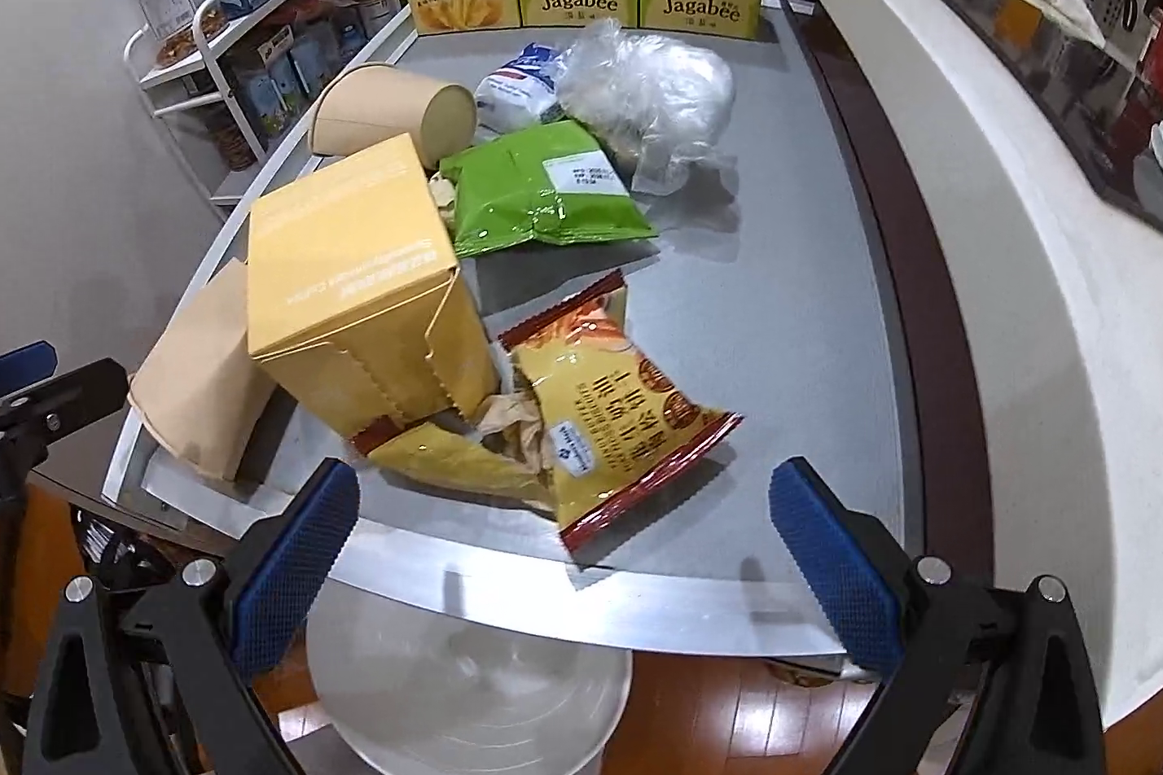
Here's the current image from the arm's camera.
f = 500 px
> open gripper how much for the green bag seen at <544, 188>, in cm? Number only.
7.5
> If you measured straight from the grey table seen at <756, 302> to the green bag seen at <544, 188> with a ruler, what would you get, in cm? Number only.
10.8
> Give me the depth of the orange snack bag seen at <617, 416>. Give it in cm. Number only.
15.7
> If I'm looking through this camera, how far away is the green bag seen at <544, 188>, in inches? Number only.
8.3
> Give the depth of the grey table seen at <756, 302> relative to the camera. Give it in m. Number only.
0.218
